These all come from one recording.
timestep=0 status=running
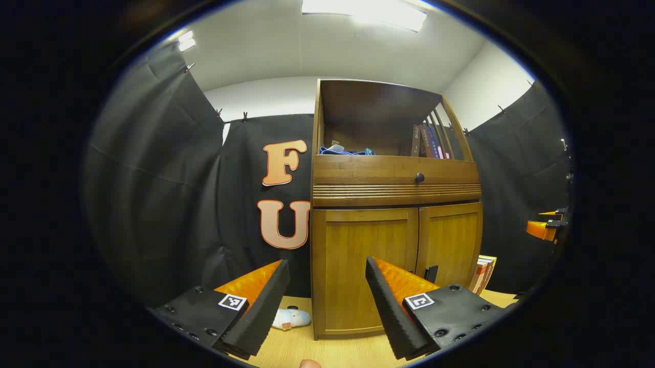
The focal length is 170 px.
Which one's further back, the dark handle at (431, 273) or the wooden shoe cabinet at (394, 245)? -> the wooden shoe cabinet
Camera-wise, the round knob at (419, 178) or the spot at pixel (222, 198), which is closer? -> the round knob at (419, 178)
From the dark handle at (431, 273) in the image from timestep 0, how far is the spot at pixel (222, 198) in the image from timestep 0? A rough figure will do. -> 106 cm
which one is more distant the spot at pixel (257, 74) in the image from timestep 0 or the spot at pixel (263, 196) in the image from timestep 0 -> the spot at pixel (257, 74) in the image from timestep 0
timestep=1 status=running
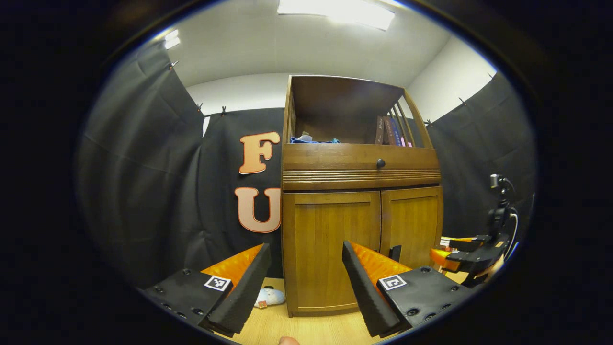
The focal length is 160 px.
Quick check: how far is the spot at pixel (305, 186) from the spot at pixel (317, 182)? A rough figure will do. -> 3 cm
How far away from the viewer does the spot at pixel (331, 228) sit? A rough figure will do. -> 39 cm
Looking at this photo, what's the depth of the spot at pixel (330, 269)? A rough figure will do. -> 36 cm
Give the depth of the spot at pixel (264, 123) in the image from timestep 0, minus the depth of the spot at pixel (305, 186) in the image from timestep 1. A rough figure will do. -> 65 cm
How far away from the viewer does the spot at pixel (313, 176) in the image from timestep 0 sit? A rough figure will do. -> 41 cm
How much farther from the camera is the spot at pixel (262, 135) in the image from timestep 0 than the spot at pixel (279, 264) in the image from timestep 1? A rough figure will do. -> 21 cm
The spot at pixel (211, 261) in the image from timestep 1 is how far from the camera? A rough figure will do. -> 69 cm
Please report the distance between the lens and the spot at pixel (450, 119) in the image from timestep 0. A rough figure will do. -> 52 cm
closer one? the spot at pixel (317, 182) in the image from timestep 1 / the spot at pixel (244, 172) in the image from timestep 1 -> the spot at pixel (317, 182) in the image from timestep 1
